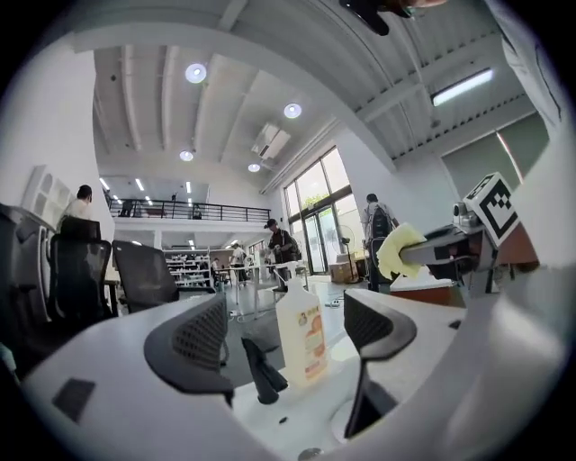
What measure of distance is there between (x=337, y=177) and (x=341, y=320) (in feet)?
13.713

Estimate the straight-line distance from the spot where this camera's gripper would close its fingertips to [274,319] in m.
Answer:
1.974

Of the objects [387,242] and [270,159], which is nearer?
[387,242]

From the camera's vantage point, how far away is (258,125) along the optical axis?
4149 millimetres

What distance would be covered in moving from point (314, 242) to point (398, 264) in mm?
5027

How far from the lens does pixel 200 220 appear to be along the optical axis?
499.0 cm

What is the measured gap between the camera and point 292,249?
245.0cm

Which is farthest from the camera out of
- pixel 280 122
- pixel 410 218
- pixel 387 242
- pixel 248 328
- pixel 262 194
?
pixel 262 194

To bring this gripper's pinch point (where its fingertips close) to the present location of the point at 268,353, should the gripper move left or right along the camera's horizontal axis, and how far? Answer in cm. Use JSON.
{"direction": "left", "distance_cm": 15.5}

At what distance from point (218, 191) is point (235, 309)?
5.120 meters

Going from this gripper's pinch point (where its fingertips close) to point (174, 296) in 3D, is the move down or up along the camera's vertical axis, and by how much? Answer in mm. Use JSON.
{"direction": "down", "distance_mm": 471}

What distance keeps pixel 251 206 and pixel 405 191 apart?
19.782 ft

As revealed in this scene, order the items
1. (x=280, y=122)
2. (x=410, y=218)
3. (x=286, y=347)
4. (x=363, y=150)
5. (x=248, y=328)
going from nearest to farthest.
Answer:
(x=286, y=347) → (x=248, y=328) → (x=410, y=218) → (x=363, y=150) → (x=280, y=122)

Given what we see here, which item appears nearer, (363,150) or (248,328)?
(248,328)

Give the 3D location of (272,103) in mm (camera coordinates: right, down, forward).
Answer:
(-419, -3894, 3366)

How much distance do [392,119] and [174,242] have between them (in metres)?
7.393

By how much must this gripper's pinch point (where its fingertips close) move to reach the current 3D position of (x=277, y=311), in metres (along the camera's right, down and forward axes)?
(-0.027, 0.142, 0.175)

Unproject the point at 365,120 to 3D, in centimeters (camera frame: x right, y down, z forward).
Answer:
(111.2, -149.5, 143.8)

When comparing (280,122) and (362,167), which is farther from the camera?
(280,122)

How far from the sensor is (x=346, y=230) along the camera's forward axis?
13.033 feet

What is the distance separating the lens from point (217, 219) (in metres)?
5.551

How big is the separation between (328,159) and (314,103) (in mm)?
1984

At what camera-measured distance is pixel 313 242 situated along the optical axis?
5137 millimetres

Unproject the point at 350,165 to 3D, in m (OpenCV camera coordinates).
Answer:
(1.894, -1.828, 3.563)

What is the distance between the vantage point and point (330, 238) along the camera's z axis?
14.754ft

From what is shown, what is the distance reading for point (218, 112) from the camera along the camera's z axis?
349.2 cm

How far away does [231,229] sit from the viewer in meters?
5.681
